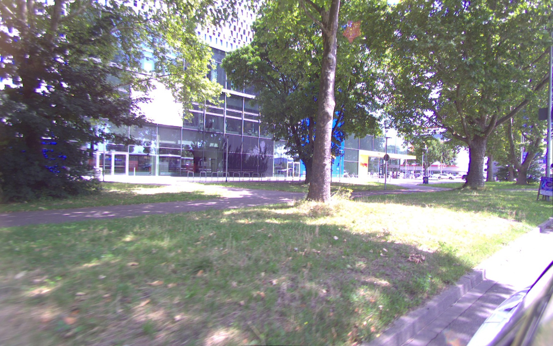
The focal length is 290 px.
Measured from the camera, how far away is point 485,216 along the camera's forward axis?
26.5 ft

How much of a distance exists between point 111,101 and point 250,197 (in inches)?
337

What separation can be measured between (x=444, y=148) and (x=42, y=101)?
81779mm

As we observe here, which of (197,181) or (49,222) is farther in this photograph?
(197,181)

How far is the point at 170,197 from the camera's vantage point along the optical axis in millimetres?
13910

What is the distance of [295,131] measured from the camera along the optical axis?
30539mm

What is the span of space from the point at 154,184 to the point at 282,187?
964 centimetres

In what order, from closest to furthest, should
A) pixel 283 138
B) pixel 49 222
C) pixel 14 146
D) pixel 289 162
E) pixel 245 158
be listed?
pixel 49 222
pixel 14 146
pixel 283 138
pixel 245 158
pixel 289 162

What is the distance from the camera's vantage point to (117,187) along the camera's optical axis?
17.9 m

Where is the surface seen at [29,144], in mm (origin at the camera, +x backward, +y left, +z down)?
(-13710, 11646, -1158)

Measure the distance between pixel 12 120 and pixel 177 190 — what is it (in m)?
8.48

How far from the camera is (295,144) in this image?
29.6m

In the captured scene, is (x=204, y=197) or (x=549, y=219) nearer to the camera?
(x=549, y=219)

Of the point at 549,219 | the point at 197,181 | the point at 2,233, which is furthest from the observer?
the point at 197,181

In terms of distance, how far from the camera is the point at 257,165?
38.2 m

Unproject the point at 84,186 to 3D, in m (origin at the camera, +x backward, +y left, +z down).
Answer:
(-14.94, 9.83, 0.85)

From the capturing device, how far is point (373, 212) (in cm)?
811

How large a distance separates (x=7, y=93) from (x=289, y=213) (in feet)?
44.4

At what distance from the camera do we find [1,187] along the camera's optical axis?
12540mm

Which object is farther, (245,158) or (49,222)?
(245,158)

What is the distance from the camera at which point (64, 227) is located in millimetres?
5985

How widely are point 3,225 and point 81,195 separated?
7676mm

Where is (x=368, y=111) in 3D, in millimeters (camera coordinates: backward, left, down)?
(-32960, -11048, -6464)
